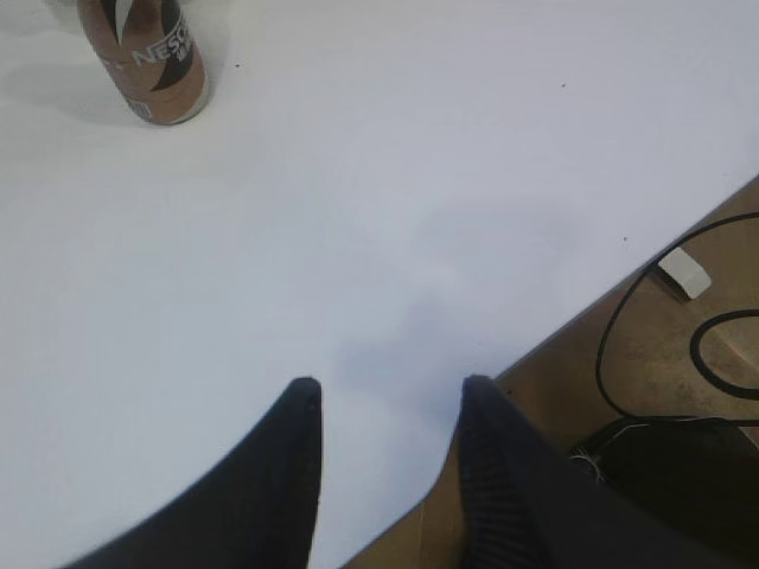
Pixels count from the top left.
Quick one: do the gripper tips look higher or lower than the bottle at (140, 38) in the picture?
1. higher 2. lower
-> 2
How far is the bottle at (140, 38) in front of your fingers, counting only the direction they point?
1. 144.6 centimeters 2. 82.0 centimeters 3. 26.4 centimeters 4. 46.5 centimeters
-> 3
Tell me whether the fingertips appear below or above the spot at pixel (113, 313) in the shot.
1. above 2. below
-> 2
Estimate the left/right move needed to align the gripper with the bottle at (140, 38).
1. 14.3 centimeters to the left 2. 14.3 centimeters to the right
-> 1
